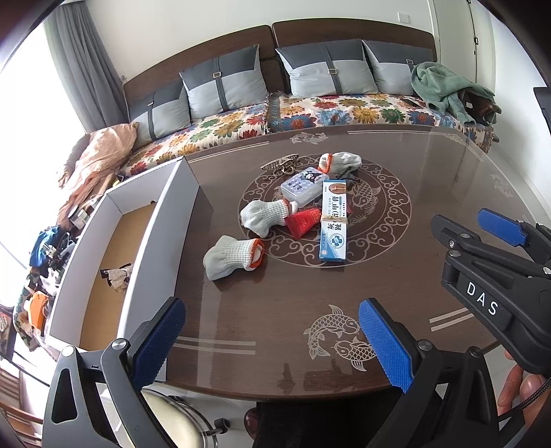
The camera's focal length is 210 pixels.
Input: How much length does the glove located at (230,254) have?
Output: 10 centimeters.
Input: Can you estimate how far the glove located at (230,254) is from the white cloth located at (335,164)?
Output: 29 centimeters.
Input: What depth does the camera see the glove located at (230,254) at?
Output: 34 centimeters.
